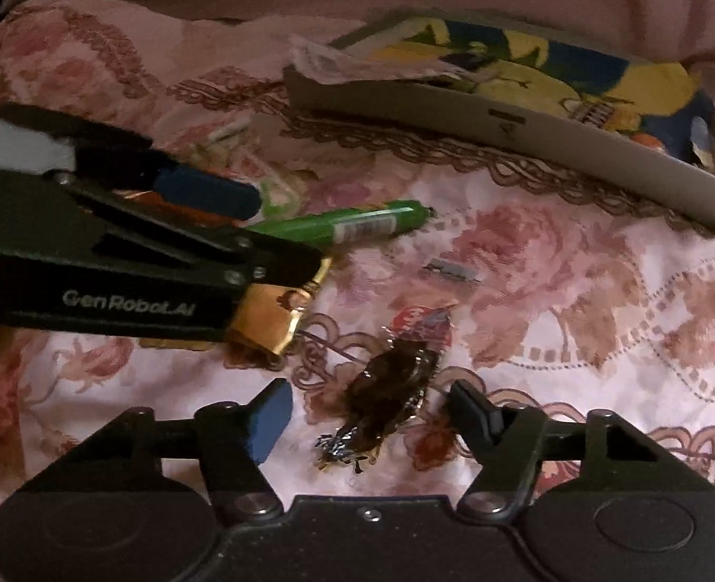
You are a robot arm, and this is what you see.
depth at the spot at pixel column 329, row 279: 208 mm
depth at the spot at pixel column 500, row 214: 216 mm
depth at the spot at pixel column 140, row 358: 185 mm
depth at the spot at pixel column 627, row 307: 167 mm
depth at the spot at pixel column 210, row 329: 101 mm
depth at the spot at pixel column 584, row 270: 185 mm
